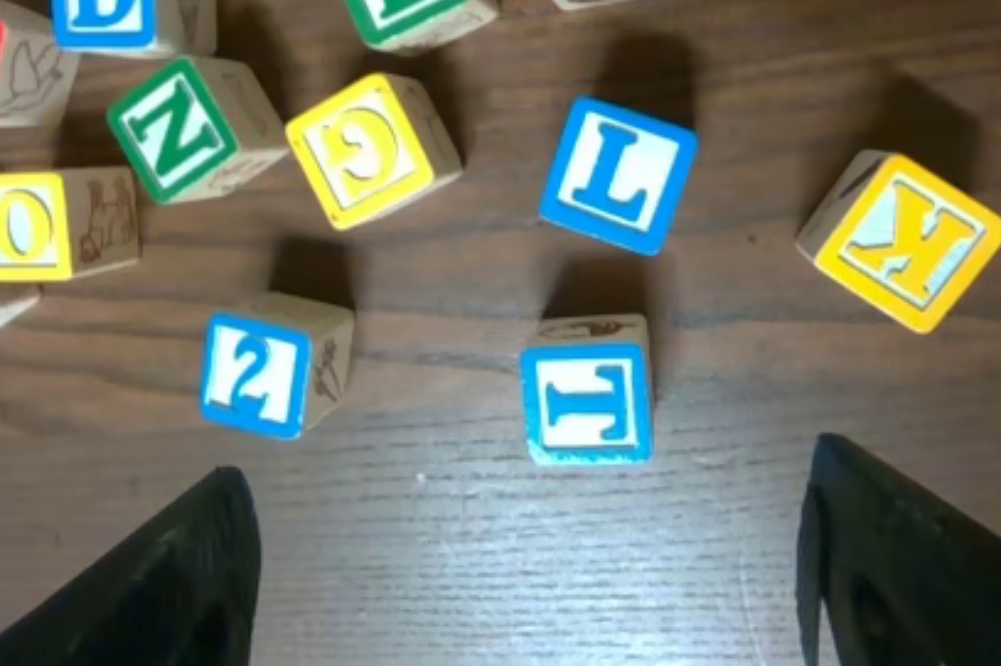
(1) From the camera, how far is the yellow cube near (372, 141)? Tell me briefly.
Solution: Depth: 0.195 metres.
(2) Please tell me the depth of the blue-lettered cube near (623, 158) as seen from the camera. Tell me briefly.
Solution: Close to 0.184 metres.
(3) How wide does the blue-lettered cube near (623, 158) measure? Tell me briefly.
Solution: Around 0.030 metres across.
